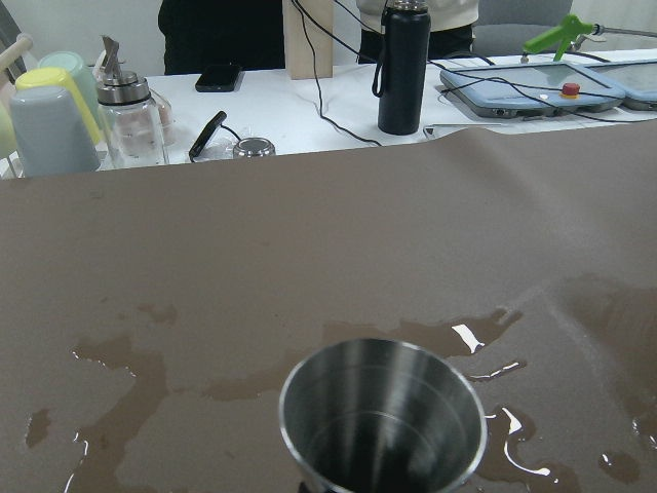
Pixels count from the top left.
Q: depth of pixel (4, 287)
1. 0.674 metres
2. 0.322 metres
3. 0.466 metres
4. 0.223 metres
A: 2
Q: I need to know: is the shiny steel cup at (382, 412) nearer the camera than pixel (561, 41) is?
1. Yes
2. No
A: 1
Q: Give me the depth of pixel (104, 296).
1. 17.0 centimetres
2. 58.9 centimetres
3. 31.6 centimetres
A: 3
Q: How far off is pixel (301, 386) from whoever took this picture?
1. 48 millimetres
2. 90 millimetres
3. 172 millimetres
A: 3
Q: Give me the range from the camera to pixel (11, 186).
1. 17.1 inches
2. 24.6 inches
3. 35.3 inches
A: 1
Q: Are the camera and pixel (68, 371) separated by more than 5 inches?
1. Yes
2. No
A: 1
